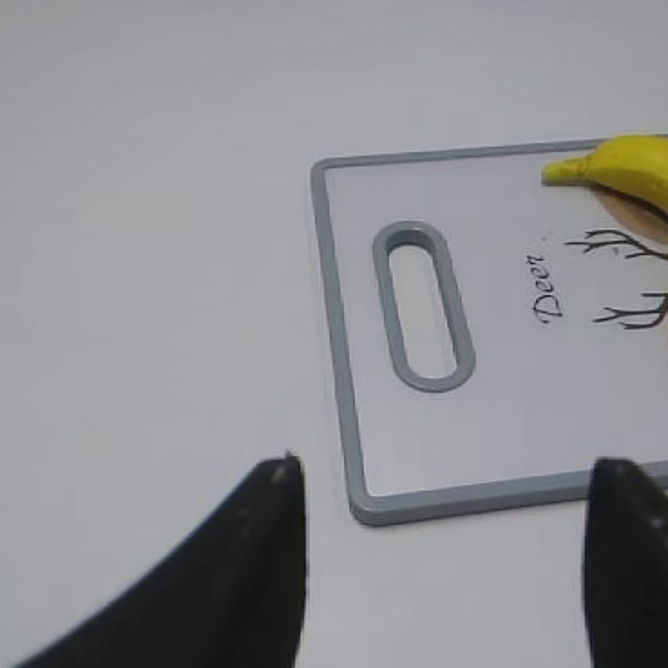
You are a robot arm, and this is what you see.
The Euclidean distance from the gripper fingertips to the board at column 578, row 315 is 331 millimetres.
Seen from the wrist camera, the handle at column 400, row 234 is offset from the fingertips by 19 millimetres to the left.
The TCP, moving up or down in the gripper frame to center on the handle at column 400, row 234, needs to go 65 millimetres down.
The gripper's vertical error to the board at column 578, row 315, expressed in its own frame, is 94 millimetres down.
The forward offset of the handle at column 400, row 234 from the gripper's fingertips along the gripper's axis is 355 millimetres.
